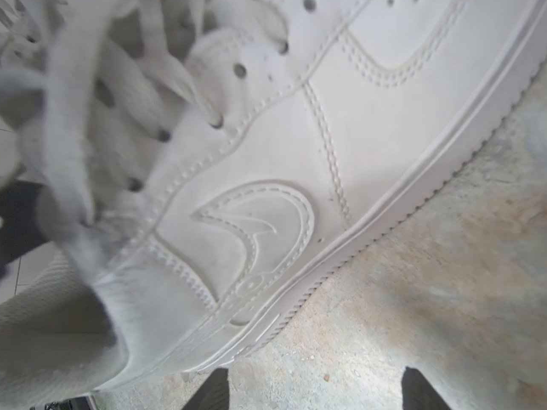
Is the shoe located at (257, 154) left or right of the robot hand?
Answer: left
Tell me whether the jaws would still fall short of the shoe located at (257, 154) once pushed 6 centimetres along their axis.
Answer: No
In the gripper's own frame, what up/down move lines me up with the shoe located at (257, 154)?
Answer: Up: 6.5 centimetres
